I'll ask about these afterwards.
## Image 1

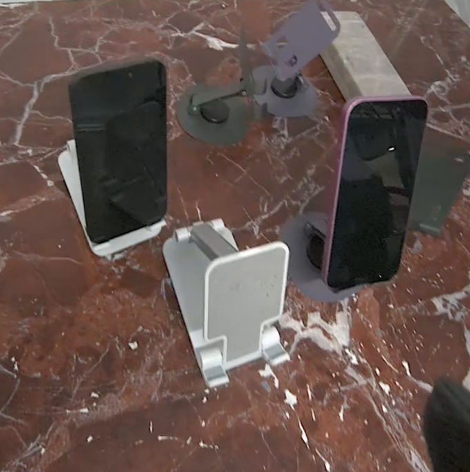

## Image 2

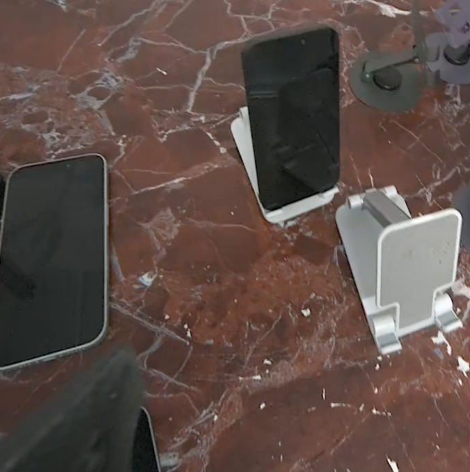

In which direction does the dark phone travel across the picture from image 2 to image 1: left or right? left
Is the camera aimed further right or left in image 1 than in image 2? right
